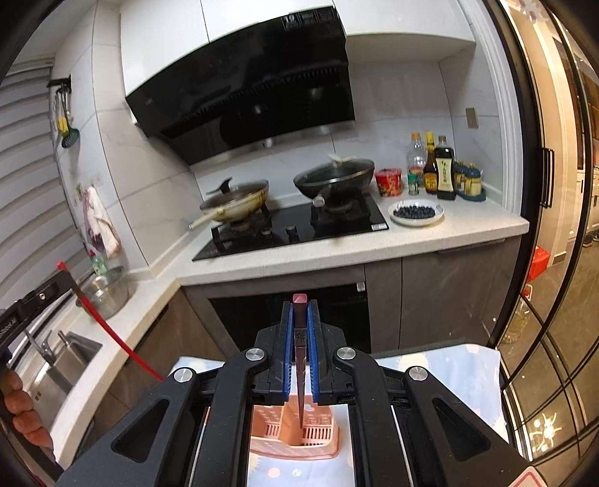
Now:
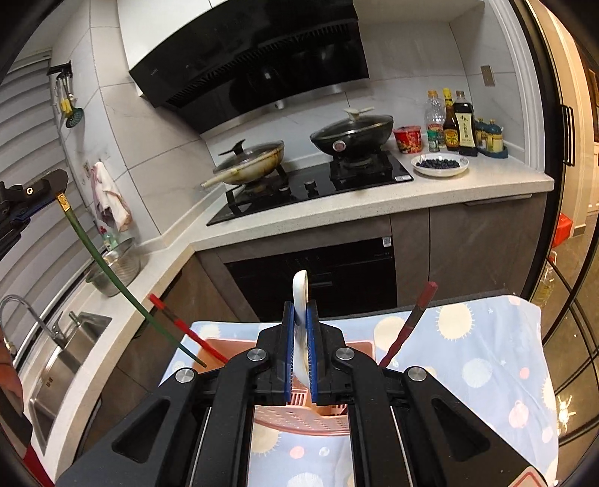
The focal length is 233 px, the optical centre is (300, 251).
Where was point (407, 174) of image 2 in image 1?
[383, 222]
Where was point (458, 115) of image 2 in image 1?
[438, 160]
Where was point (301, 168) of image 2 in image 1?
[284, 207]
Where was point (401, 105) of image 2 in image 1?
[384, 146]
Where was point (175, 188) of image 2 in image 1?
[164, 220]
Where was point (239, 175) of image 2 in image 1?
[225, 215]
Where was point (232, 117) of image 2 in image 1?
[221, 151]
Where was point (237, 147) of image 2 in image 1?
[224, 186]
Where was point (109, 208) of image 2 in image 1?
[99, 235]
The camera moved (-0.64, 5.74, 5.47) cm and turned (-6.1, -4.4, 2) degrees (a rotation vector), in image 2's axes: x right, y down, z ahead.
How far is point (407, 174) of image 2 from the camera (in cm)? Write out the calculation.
Same point in image 1: (383, 222)
Lens distortion: too large to triangulate
Estimated depth ≈ 65.6 cm
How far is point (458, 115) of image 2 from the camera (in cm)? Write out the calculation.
Same point in image 1: (438, 160)
Lens distortion: too large to triangulate
Estimated depth ≈ 61.5 cm
